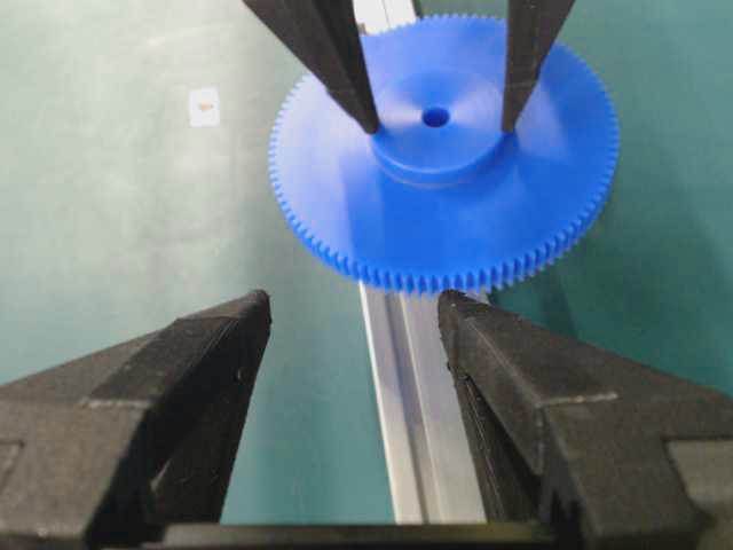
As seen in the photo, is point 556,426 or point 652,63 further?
point 652,63

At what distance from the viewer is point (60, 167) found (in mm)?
457

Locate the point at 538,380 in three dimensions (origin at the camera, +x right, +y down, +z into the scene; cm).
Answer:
(2.4, 1.3, 10.2)

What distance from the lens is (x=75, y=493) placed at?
0.08 meters

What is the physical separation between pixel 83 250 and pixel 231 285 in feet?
0.30

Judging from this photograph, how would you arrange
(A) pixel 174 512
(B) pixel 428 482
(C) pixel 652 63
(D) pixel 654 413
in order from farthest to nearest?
(C) pixel 652 63 → (B) pixel 428 482 → (A) pixel 174 512 → (D) pixel 654 413

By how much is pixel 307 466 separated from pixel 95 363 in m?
0.25

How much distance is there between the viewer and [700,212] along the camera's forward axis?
0.40 meters

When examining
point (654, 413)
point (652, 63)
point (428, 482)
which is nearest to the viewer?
point (654, 413)

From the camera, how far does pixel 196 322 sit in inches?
4.88

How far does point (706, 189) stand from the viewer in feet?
1.33

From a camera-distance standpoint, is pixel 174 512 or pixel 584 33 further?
pixel 584 33

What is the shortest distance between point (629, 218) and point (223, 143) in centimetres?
24.0

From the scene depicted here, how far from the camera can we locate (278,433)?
353 millimetres

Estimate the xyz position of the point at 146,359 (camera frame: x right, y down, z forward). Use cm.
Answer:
(-3.0, 1.0, 10.3)

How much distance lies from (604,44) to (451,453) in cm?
29.2

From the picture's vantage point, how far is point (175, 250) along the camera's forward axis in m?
0.42

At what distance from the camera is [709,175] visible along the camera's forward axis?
412 mm

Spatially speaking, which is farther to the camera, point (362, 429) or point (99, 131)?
point (99, 131)

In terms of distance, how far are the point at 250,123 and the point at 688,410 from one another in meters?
0.41

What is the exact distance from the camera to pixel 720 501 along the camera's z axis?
79 mm

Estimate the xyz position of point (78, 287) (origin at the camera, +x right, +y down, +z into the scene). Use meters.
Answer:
(-0.155, 0.001, 0.408)
